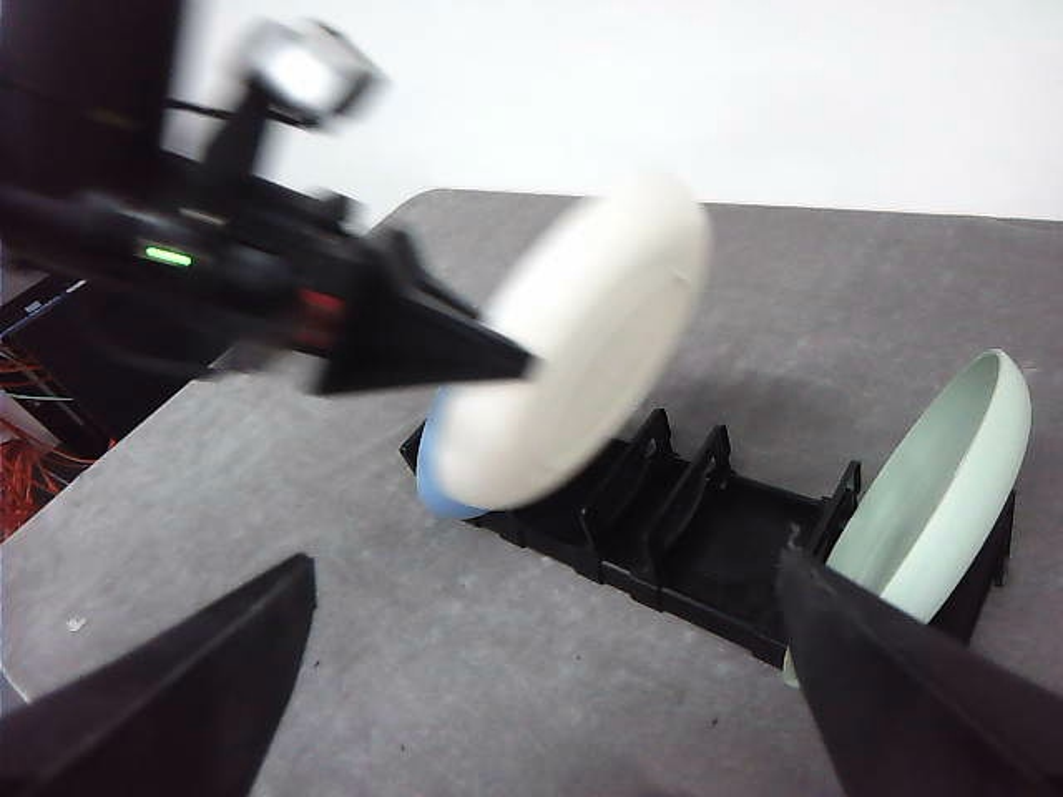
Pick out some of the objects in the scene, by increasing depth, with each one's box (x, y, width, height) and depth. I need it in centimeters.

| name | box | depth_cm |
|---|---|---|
| blue plate | [417, 390, 70, 130] | 50.4 |
| black dish rack | [468, 408, 547, 259] | 53.0 |

